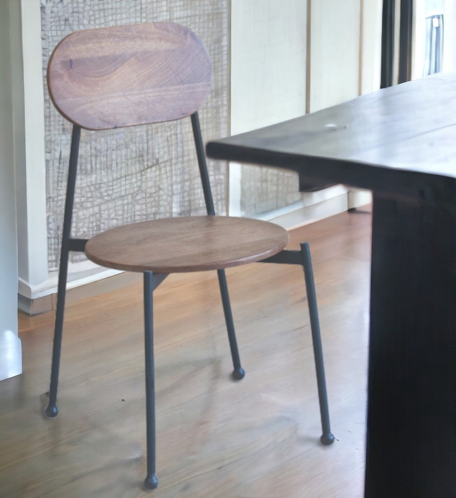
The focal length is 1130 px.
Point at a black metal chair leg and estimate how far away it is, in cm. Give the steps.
Position in the image: (63, 272)
Opposite edges: (51, 416), (75, 125)
Apparent span = sqrt((75 - 51)**2 + (416 - 125)**2) = 292 px
Actual span ~ 61.5 cm
Distance = focal length * actual span / apparent span = 1130 * 61.5 / 292 = 238.0 cm
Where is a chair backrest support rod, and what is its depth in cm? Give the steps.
Position in the image: (71, 183)
Opposite edges: (65, 243), (77, 125)
Apparent span = sqrt((77 - 65)**2 + (243 - 125)**2) = 119 px
Actual span ~ 24.7 cm
Distance = focal length * actual span / apparent span = 1130 * 24.7 / 119 = 234.5 cm
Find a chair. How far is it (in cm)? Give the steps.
Position in the image: (157, 245)
Opposite edges: (112, 29), (324, 440)
Apparent span = sqrt((324 - 112)**2 + (440 - 29)**2) = 462 px
Actual span ~ 96.3 cm
Distance = focal length * actual span / apparent span = 1130 * 96.3 / 462 = 235.5 cm
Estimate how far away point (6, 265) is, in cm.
262.5
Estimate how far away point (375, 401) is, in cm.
174.9
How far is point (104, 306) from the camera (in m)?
3.119
